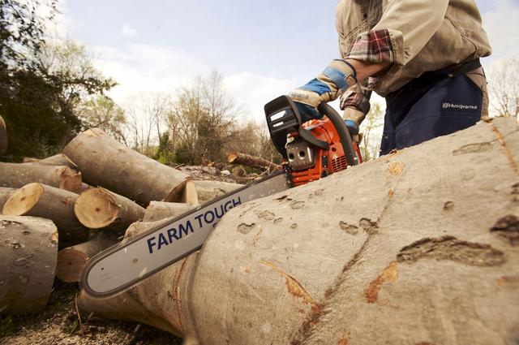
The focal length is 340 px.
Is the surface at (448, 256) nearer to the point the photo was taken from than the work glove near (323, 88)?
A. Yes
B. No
A. Yes
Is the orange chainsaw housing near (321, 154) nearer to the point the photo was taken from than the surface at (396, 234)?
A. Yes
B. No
B. No
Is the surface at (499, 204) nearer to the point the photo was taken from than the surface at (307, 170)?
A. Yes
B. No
A. Yes
